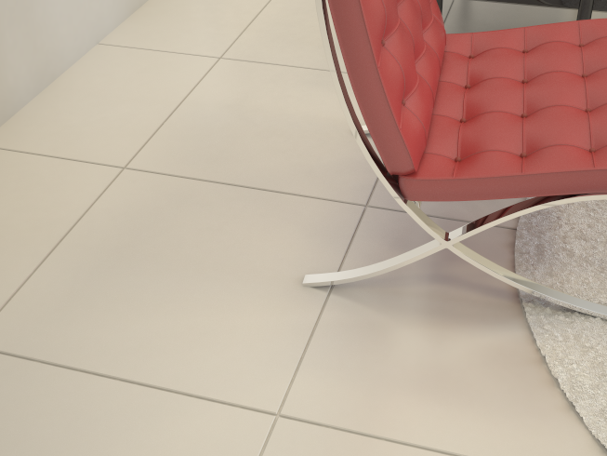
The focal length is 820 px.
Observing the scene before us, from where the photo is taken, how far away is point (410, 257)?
5.85 feet

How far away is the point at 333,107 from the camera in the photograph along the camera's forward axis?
2.53m

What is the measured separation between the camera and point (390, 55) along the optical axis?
1.60m

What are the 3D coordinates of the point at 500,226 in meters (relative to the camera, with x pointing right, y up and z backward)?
(0.49, 0.00, -2.05)

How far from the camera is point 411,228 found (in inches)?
80.7

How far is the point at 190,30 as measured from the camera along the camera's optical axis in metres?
3.02

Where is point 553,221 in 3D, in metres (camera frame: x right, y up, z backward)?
(0.62, 0.02, -2.03)

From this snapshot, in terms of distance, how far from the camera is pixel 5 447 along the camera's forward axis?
5.20ft

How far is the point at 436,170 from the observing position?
167cm

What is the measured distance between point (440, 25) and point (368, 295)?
708mm

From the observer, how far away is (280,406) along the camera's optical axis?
1.63 meters

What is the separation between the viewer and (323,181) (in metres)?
2.22

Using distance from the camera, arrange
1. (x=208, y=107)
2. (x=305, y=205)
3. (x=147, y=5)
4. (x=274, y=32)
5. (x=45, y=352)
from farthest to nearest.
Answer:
(x=147, y=5) → (x=274, y=32) → (x=208, y=107) → (x=305, y=205) → (x=45, y=352)

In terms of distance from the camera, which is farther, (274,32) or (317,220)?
(274,32)

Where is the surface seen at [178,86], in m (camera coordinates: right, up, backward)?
(-0.41, 0.46, -2.68)

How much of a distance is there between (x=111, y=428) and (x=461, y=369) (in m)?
0.70

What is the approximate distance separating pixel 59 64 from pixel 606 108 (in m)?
1.81

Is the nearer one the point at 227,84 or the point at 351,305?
the point at 351,305

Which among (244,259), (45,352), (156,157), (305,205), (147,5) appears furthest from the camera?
(147,5)

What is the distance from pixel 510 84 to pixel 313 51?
1.08 meters

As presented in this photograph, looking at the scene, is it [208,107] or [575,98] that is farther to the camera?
[208,107]

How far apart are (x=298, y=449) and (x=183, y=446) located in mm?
217

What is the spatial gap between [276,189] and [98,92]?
0.82 meters
